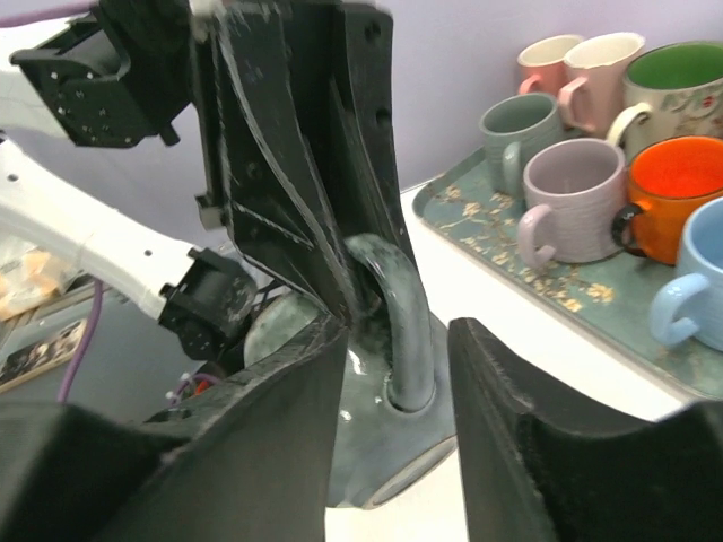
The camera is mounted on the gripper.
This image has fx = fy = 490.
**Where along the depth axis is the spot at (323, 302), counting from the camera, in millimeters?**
The depth is 197 millimeters.

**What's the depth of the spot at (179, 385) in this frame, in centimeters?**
59.3 centimeters, roughly.

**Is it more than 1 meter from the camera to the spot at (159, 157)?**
No

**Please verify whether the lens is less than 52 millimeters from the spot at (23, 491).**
Yes

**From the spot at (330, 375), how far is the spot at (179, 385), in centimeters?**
Estimated: 52.5 centimeters.

